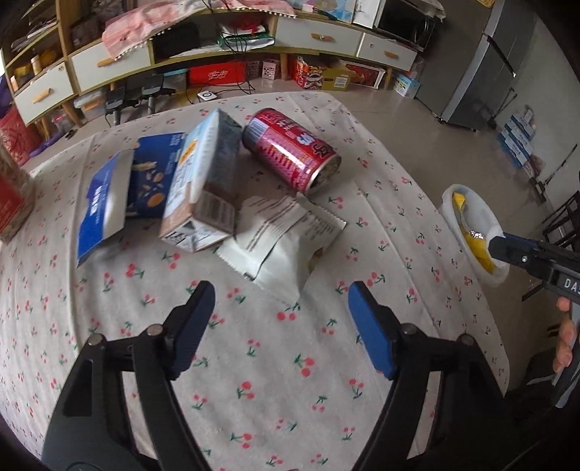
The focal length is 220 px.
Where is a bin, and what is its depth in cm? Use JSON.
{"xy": [471, 232], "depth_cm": 27.2}
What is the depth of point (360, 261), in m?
0.181
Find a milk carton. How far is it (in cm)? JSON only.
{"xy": [203, 188], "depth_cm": 13.4}
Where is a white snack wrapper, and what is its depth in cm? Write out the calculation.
Pixel: (283, 238)
Opposite edges: (239, 214), (316, 262)
Apparent size = √((316 − 239)² + (262 − 214)²) = 91 px
True size ≈ 6.6 cm
Distance = focal length × true size ÷ apparent size = 220 × 6.6 ÷ 91 = 16.0 cm
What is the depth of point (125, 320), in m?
0.130
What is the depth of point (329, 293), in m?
0.164
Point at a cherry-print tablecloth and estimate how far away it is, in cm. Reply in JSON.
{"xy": [253, 362], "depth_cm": 13.3}
